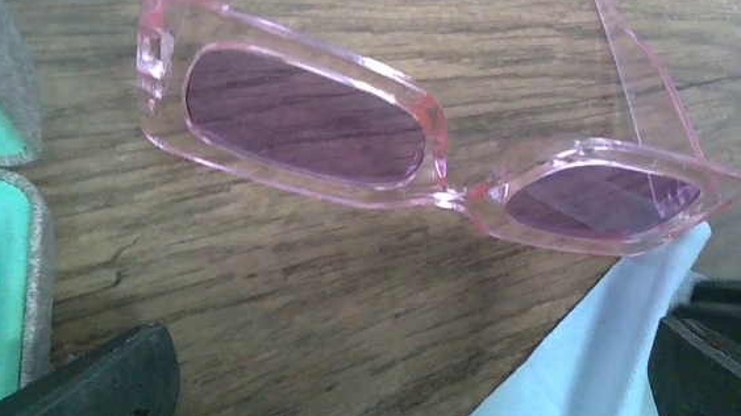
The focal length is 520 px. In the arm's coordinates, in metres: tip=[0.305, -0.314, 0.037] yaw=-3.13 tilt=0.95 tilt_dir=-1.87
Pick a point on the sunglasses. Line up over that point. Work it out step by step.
Sunglasses: pixel (419, 141)
Going straight down, the gripper lands at: (369, 364)
Error right in the picture ≈ 0.013 m
Error up in the picture ≈ 0.059 m
Picture right, in the arm's axes = (cos(yaw), sin(yaw)) = (cos(-3.13), sin(-3.13)) = (-1.000, -0.012)
Picture up, in the arm's axes = (-sin(yaw), cos(yaw)) = (0.012, -1.000)
Move = error right × picture right + error up × picture up = 0.013 × (-1.000, -0.012) + 0.059 × (0.012, -1.000) = (-0.012, -0.059) m
New position = tip + move = (0.305, -0.314) + (-0.012, -0.059) = (0.293, -0.373) m
Distance to move = √((-0.012)² + (-0.059)²) = 0.060 m
Lined up before moving (within 0.02 m)? 0.060 ≥ 0.02, so no
